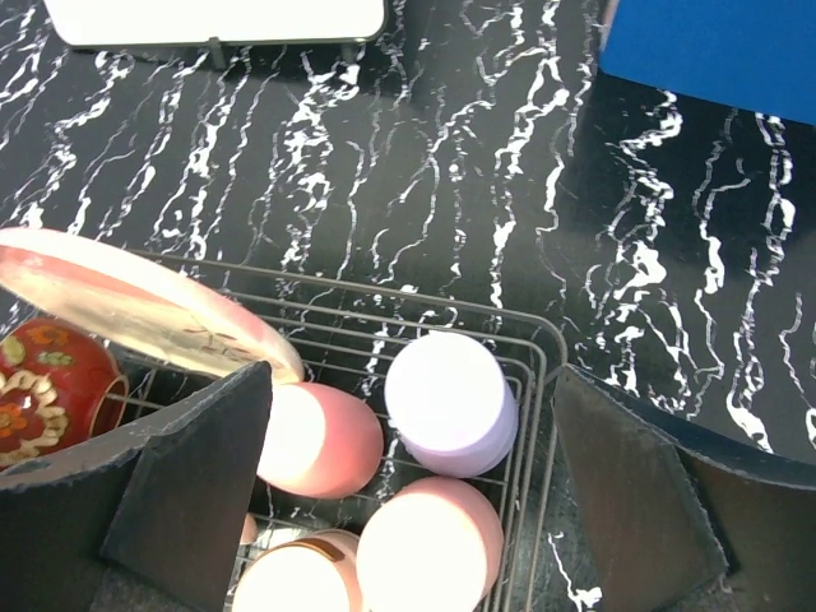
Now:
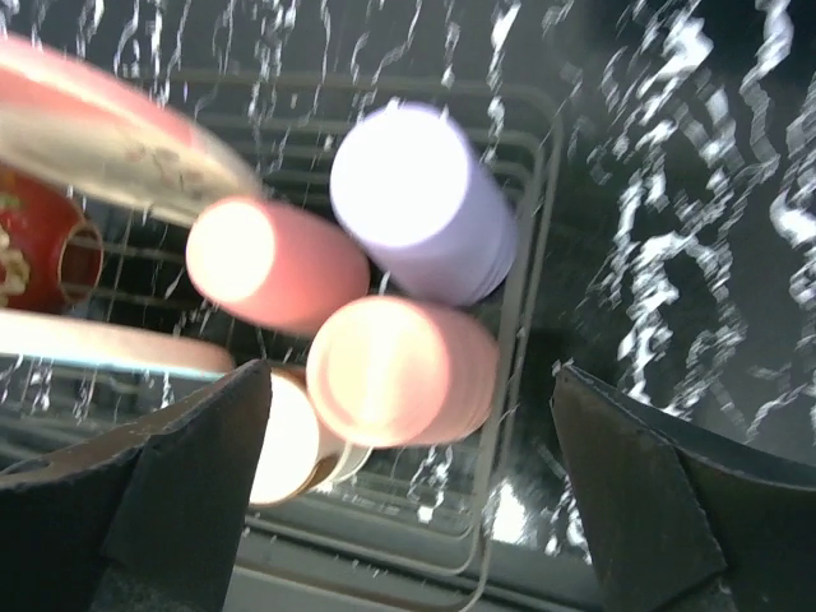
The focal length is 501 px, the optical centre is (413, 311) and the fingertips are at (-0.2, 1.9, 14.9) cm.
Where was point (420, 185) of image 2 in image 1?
[460, 400]
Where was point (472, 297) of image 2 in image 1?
[483, 472]
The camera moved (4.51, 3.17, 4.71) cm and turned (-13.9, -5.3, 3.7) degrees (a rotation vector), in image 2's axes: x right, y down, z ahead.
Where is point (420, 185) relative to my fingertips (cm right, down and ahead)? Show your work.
Match in image 1: (460, 400)
Lens distortion: small
Corrected for the turn = (460, 400) rotated by (13.9, 5.3, -3.7) degrees = (508, 273)
Shift in x = 508 - 420 = 88 px
Pixels from centre = 508 - 413 = 95 px
Depth = (focal length · move right - pixels from centre · move ahead) / shift = (501 · 4.51 - 95 · 4.71) / 88 = (2259.51 - 447.45) / 88 = 1812.06 / 88 = 20.6 cm
Right of the camera = (x - centre x) · depth / focal length = (420 - 413) · 20.6 / 501 = 0.3 cm
Down from the camera = (y - centre y) · depth / focal length = (185 - 311) · 20.6 / 501 = -5.2 cm
Offset = (right, down, depth) - fingertips = (0.3, -5.2, 20.6) - (-0.2, 1.9, 14.9) = (0.5, -7.1, 5.7) cm
Between the fingers? no
